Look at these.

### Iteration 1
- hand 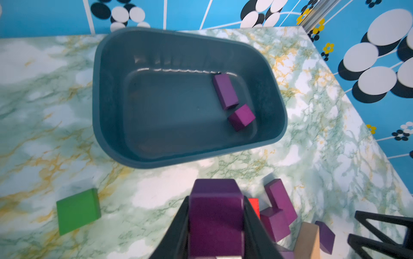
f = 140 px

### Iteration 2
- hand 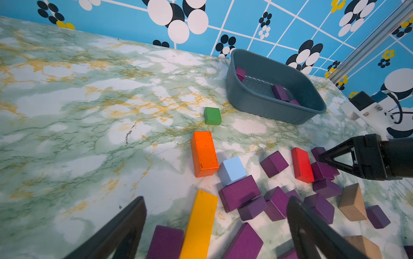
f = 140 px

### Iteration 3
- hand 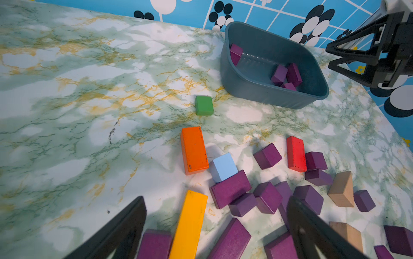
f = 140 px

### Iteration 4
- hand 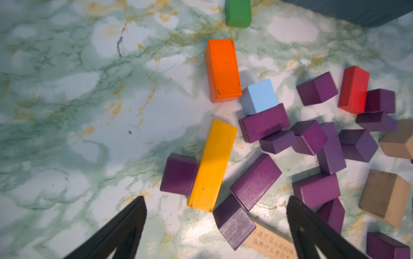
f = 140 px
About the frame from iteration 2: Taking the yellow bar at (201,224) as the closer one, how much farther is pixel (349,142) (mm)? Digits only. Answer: 92
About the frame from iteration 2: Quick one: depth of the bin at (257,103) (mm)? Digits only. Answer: 302
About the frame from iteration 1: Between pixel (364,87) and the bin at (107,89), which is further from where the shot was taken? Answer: pixel (364,87)
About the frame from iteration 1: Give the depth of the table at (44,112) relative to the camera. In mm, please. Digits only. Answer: 171
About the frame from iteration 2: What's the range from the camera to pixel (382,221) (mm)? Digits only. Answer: 266
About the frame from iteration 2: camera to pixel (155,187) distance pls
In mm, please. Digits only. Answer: 193
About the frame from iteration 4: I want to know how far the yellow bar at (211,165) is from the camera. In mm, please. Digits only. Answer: 159
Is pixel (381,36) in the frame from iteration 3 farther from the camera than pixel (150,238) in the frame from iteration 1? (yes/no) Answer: Yes
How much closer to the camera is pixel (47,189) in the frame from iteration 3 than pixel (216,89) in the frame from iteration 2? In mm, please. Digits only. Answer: 195
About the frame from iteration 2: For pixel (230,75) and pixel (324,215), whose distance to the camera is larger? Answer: pixel (230,75)
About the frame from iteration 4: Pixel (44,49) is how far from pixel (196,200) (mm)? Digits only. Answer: 211
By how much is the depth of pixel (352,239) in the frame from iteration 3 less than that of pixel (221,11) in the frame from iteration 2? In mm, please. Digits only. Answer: 152
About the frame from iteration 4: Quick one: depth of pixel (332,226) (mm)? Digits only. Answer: 182
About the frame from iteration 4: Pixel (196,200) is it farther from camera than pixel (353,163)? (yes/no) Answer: No
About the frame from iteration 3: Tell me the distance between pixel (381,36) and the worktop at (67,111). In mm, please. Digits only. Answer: 453
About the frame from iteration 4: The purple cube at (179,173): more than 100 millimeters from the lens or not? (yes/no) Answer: Yes
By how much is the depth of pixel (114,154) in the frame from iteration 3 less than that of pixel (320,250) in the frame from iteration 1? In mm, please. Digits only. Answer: 48
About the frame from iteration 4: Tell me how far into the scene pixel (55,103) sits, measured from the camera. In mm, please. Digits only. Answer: 144
